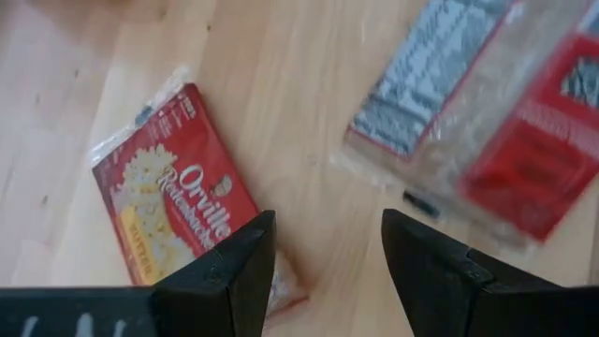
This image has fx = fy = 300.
Operator: If the label-up packet at column 178, row 211 were dragged vertically to the bottom of the photo, would the bottom-right quarter contain it?
(A) no
(B) yes
Robot: A
Operator: In which direction, rightward or leftward from the camera, would a sideways sweep of the grey-print packet at column 487, row 122 bring it into contact with the label-up packet at column 178, row 211?
(A) leftward
(B) rightward
Robot: A
Operator: Placing a thin print of this photo face down on a lightbox and looking down through the paper, which side would the grey-print packet at column 487, row 122 appear on: left or right?
(A) right
(B) left
Robot: B
